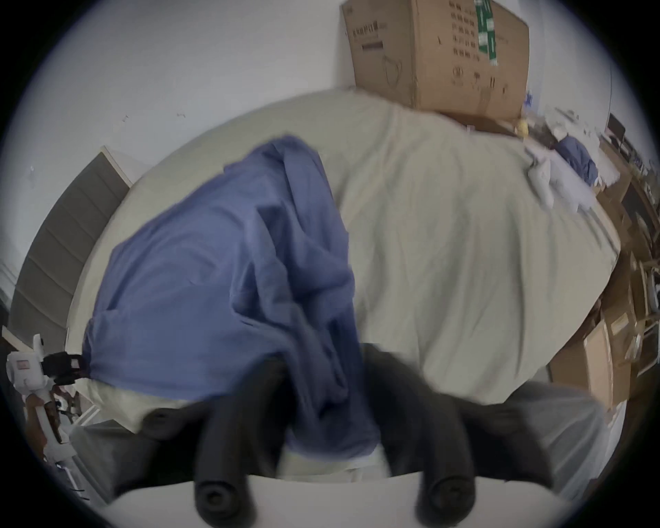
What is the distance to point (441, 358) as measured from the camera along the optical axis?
0.130 metres

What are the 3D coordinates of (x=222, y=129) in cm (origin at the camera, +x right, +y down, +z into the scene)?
(-48.4, -61.0, 65.7)

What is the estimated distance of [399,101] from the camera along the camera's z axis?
459 millimetres

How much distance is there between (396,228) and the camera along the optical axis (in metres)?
0.202

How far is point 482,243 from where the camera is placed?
0.574ft

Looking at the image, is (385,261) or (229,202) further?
(229,202)

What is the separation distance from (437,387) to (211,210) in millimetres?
344

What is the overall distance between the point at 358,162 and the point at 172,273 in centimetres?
31.7

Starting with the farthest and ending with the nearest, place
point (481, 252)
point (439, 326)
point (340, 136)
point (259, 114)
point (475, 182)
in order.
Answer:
1. point (259, 114)
2. point (340, 136)
3. point (475, 182)
4. point (481, 252)
5. point (439, 326)

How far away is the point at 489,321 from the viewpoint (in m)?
0.134

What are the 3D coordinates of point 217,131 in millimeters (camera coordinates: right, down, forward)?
(-505, -602, 654)

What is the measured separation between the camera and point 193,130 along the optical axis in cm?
73.3

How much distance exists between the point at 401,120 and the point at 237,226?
0.437 m

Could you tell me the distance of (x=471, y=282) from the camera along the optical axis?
0.157 m

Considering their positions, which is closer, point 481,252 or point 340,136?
point 481,252

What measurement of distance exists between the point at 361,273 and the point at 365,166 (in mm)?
178

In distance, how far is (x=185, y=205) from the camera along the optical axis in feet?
0.925

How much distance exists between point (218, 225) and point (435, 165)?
13.07 inches

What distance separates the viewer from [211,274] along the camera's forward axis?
200mm

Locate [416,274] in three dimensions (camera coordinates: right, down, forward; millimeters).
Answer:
(81, 10, 172)

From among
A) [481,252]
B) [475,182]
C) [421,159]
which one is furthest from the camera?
[421,159]

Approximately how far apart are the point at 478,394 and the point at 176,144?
1427 mm

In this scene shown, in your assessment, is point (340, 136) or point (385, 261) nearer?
point (385, 261)
